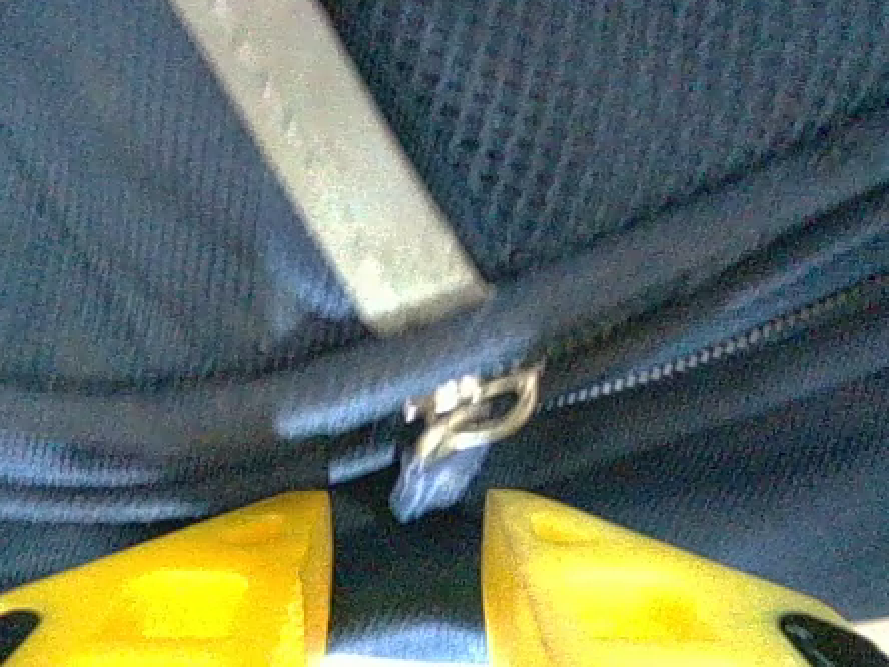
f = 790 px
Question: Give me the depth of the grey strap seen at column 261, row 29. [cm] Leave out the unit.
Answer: 6.9

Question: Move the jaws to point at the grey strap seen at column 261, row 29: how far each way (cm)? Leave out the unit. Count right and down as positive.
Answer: [-1.3, -5.9]

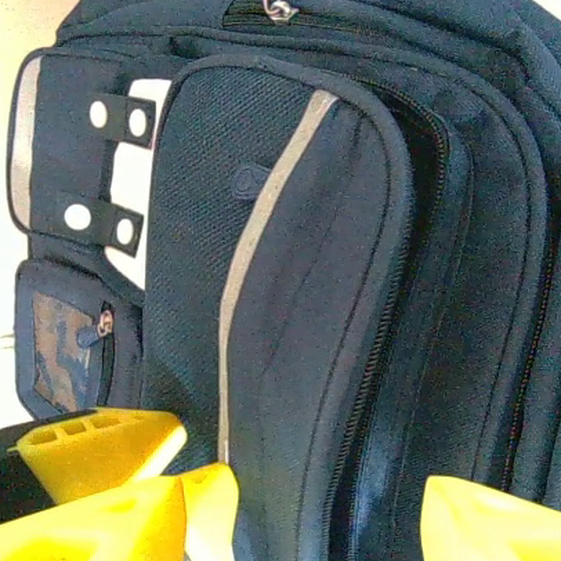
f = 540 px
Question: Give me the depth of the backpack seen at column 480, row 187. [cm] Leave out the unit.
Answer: 18.1

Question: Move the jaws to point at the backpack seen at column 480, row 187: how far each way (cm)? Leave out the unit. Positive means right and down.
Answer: [5.9, -2.8]

